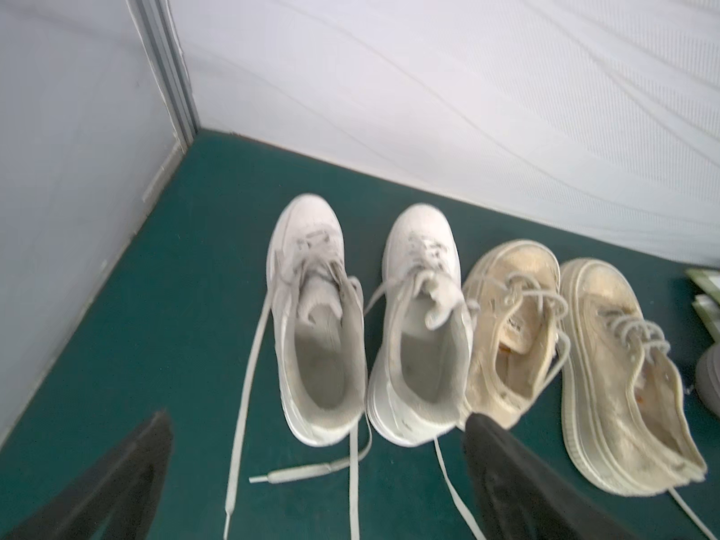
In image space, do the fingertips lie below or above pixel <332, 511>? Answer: above
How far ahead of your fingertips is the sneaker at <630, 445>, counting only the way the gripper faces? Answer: 11.0 cm
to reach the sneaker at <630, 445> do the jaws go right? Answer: yes
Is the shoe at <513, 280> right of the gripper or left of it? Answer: right
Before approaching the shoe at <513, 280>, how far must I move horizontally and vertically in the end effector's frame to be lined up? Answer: right by 21.6 cm and down by 8.0 cm
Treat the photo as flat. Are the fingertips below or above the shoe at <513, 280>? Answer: below
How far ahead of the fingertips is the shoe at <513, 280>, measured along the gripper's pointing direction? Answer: 23.0 cm
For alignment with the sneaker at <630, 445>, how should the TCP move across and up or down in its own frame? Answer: right by 28.0 cm and down by 17.1 cm
